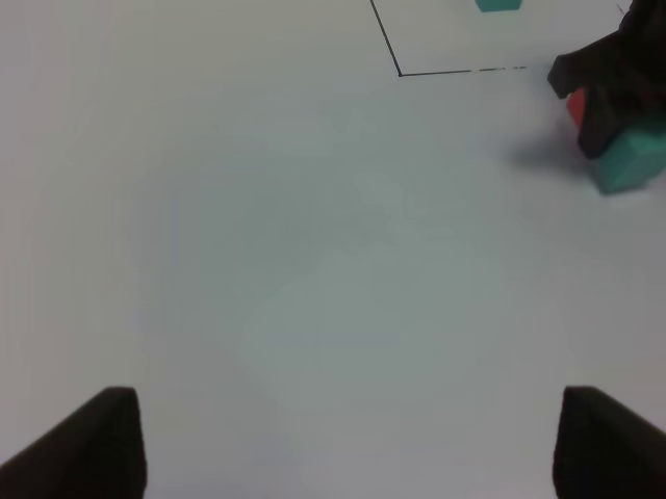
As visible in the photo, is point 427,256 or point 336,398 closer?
point 336,398

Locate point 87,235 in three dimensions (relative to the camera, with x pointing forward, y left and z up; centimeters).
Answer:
(34.0, 13.4, 1.0)

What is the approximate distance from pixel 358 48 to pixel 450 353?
24.1 centimetres

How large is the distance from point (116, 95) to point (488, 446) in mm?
303

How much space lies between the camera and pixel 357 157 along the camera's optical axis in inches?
15.30

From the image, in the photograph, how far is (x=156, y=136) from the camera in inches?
15.15

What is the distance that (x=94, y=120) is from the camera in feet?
1.273

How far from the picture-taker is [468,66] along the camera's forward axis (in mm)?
449

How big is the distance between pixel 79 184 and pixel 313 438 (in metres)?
0.196

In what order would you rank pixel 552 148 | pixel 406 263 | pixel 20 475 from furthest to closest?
pixel 552 148 > pixel 406 263 > pixel 20 475

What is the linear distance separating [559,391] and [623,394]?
32 millimetres

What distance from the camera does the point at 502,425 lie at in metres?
0.299

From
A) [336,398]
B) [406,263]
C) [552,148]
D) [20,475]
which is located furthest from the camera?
[552,148]

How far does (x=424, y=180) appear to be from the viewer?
1.255 ft

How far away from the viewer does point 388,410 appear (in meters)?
0.298

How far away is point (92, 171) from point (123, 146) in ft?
0.082

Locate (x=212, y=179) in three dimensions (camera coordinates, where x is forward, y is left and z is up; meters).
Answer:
(0.369, 0.074, 0.043)

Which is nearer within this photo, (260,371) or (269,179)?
(260,371)

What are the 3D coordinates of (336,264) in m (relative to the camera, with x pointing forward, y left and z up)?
(0.342, 0.001, -0.006)

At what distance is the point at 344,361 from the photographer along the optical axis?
31.0 centimetres

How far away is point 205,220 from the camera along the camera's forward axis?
35.2 centimetres

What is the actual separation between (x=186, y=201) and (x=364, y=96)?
143 millimetres

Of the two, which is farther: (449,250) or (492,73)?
(492,73)
